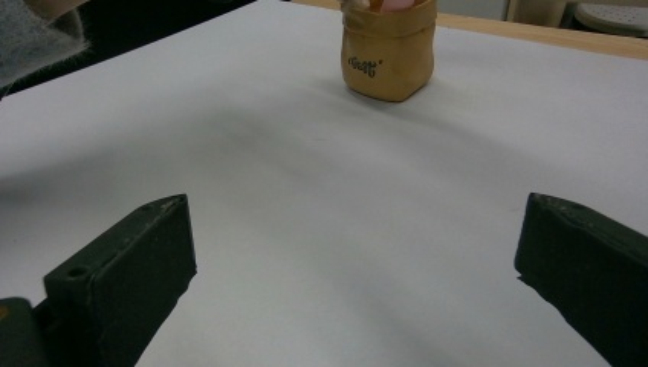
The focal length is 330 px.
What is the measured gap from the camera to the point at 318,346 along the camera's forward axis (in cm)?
15.3

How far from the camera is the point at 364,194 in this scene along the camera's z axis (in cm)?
22.0

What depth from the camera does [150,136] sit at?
32.6cm

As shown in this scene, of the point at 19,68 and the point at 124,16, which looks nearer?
the point at 19,68

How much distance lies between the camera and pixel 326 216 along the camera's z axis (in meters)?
0.21

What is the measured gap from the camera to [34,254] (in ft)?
0.75

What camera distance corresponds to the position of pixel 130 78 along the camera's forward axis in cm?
45.0

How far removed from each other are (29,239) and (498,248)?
12.42 inches

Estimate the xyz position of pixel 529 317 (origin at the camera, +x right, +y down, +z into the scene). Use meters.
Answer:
(0.092, 0.060, 0.147)

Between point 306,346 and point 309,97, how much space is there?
0.24 metres

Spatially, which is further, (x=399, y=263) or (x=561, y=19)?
(x=561, y=19)

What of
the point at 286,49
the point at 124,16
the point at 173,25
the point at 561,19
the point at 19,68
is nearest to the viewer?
the point at 19,68

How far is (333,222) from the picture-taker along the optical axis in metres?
0.21

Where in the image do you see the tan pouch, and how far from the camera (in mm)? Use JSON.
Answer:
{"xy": [388, 52], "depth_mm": 266}

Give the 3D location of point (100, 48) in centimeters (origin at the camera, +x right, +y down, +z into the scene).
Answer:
(-37.9, -22.9, 56.0)

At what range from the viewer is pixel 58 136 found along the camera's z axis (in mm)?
356

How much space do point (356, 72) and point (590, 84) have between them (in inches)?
7.58

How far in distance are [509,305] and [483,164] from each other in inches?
3.98
